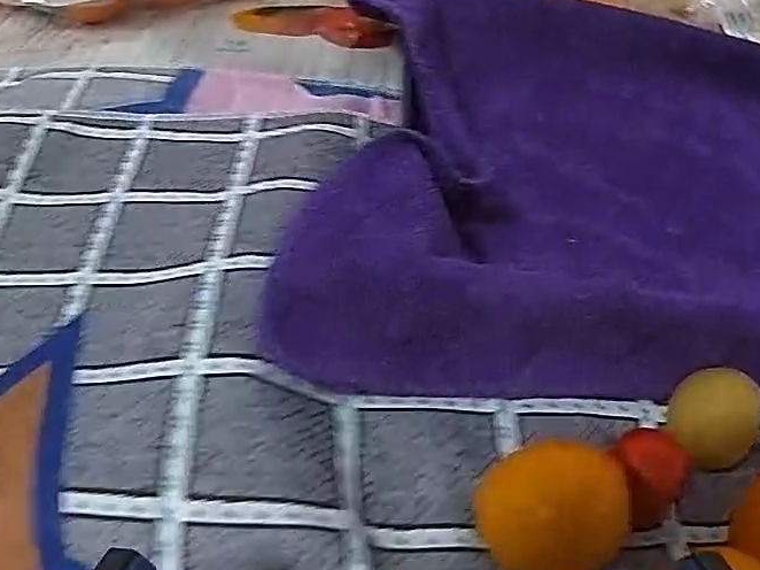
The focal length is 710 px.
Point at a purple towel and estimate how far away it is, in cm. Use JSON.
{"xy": [615, 202], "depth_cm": 24.8}
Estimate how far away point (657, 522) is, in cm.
16.3
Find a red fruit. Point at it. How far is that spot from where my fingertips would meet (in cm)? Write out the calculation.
Where the fingertips would meet: pixel (414, 551), depth: about 13.1 cm
Red fruit: pixel (654, 462), depth: about 16.2 cm
Ahead = object depth - fingertip depth = 16.2 - 13.1 = 3.1 cm
Right of the fingertips: about 5.7 cm
Down from the fingertips: about -1.2 cm
Total distance = sqrt(ahead^2 + right^2 + down^2) = sqrt(3.1^2 + 5.7^2 + (-1.2)^2) = 6.6 cm
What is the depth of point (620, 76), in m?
0.31
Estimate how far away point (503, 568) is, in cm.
15.7
